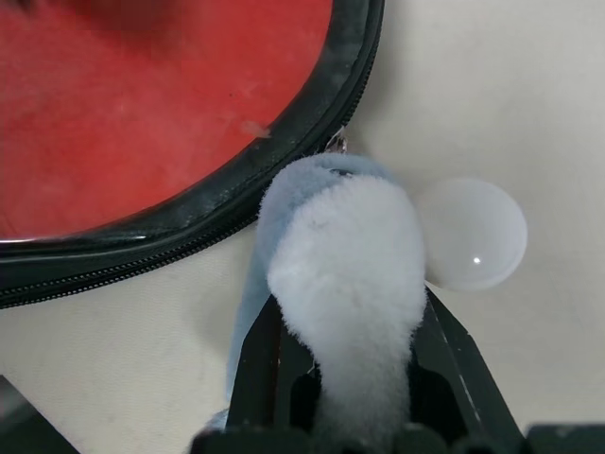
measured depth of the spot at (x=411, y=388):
6.2 centimetres.
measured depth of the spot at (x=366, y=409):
5.9 centimetres.
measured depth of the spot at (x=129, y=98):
11.7 centimetres.
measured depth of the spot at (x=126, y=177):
11.5 centimetres.
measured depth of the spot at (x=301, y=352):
6.1 centimetres.
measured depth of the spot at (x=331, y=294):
6.0 centimetres.
